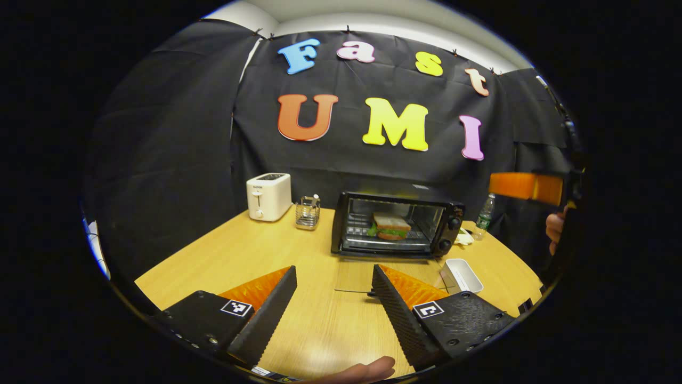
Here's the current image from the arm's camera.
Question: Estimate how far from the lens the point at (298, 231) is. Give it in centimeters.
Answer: 51.0 centimeters

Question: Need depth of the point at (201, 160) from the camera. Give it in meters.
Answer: 0.582 meters

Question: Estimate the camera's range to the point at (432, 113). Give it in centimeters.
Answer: 69.5 centimeters

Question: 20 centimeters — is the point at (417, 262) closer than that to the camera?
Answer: no

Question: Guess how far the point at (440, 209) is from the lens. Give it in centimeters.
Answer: 36.7 centimeters

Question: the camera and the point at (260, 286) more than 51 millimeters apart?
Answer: yes

